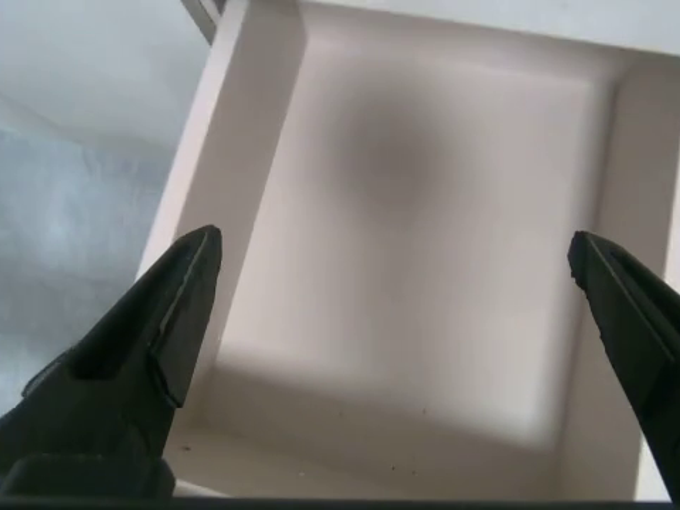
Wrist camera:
For the point at (x=67, y=269) versus the point at (x=289, y=65), closer to the camera is the point at (x=289, y=65).
From where the picture was taken, the point at (x=326, y=367) is about 41.5 cm away.
The depth of the point at (x=506, y=136) is 41.7 cm.
